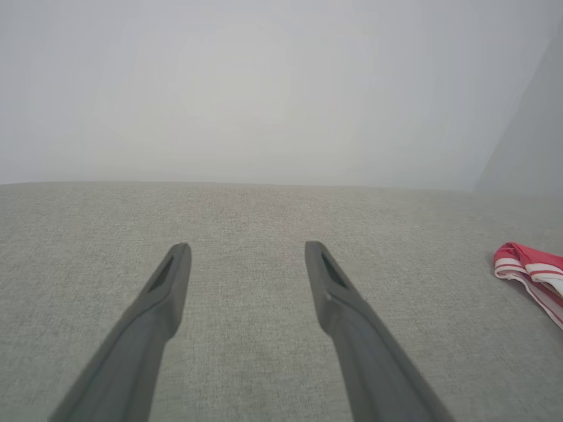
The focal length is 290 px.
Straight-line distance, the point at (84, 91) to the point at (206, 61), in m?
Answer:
0.219 m.
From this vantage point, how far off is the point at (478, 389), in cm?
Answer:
19.3 cm.
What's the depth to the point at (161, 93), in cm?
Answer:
48.3 cm.
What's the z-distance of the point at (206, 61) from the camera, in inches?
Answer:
18.6 in.
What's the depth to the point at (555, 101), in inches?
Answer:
26.2 in.
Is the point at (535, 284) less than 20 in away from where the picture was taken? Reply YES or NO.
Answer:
YES.
